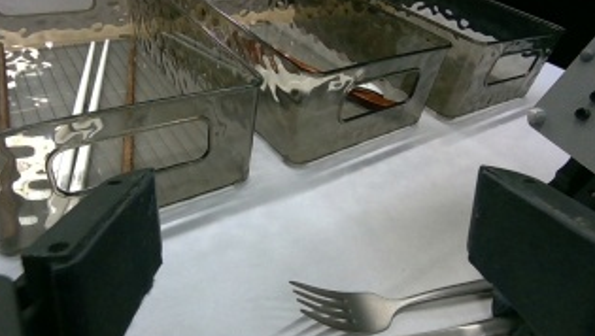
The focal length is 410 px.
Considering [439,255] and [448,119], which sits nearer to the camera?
[439,255]

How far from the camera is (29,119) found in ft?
0.954

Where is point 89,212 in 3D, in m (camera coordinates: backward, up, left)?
(-0.074, -0.008, 0.038)

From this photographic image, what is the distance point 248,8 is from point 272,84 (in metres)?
0.257

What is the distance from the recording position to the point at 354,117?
0.310 metres

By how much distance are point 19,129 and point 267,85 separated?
0.159 metres

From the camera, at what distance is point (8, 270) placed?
0.656 feet

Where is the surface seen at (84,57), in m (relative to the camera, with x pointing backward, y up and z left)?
(-0.375, 0.104, 0.201)

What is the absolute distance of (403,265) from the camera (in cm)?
24.7

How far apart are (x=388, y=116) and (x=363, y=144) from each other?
0.099 feet

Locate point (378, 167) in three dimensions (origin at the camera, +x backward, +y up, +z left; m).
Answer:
(-0.319, 0.001, -0.062)

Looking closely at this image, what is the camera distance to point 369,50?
1.351 feet

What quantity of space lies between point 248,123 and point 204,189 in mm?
51

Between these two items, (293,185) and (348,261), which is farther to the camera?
(293,185)

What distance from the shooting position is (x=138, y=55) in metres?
0.391

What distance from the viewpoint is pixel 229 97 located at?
0.740 ft

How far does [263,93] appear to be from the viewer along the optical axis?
29.6cm

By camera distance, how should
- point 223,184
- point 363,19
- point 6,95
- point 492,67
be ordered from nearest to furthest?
point 223,184 → point 6,95 → point 492,67 → point 363,19

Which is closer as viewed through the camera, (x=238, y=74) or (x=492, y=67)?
(x=238, y=74)

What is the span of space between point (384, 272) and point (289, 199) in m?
0.077

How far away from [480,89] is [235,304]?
0.307m

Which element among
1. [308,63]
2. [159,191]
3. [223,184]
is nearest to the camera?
[159,191]

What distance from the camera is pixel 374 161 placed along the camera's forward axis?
0.324 meters
